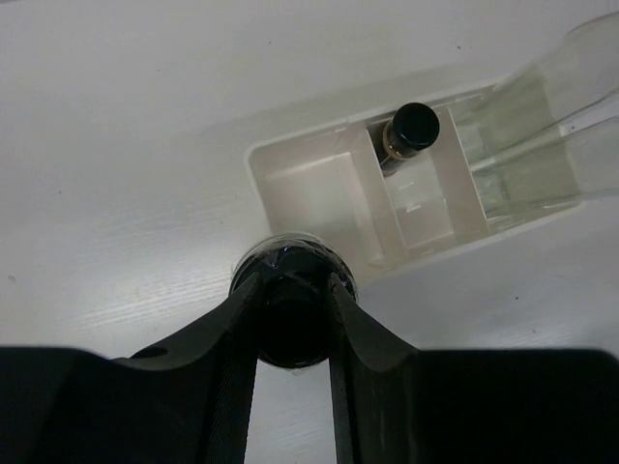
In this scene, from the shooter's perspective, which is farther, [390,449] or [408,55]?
[408,55]

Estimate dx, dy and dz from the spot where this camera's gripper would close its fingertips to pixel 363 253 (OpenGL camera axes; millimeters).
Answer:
(64, -3, -263)

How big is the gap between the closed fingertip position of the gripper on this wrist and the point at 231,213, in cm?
26.8

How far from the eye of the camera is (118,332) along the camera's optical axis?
1.259 feet

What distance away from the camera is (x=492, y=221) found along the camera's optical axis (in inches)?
15.97

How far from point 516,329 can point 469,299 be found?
68 millimetres

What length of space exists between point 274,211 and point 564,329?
0.364m

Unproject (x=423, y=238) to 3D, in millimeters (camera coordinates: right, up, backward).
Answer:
(126, -3, -422)

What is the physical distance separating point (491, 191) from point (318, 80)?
0.234 metres

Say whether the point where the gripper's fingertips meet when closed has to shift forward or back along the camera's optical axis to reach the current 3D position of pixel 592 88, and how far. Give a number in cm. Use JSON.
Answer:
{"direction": "forward", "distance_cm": 12.0}

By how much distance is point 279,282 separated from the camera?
147mm

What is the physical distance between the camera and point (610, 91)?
25.9cm

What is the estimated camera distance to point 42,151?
385mm

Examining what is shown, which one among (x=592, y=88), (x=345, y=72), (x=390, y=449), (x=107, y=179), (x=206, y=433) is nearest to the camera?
(x=390, y=449)

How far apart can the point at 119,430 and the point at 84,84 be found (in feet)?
1.470

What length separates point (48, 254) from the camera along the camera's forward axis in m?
0.380

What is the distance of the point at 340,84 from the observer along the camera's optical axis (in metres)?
0.424

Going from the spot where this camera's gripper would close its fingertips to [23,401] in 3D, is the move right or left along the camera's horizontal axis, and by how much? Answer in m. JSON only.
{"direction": "left", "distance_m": 0.018}

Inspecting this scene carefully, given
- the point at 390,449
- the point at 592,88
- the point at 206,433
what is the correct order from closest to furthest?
the point at 390,449 → the point at 206,433 → the point at 592,88

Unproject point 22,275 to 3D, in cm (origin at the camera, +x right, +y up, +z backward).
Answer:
(-28.8, -3.9, -37.7)

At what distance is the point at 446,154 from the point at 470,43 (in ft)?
0.521

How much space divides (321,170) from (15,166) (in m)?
0.313

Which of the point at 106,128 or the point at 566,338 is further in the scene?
the point at 566,338

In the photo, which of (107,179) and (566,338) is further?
(566,338)

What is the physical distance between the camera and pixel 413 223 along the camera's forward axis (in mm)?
422

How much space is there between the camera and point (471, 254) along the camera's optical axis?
43.2 centimetres

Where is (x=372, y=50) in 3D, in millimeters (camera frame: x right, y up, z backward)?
(72, 211, -431)
